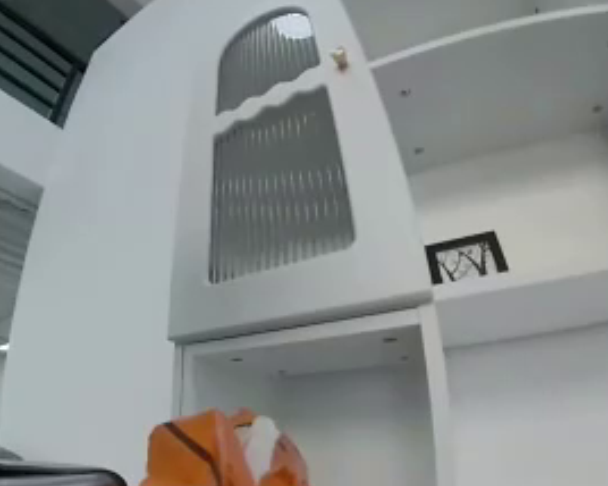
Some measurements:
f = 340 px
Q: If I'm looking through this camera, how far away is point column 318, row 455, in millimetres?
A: ~451 mm
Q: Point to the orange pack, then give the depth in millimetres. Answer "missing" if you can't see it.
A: column 225, row 459, 102 mm
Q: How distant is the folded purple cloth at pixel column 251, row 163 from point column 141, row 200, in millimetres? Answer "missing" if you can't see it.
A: missing
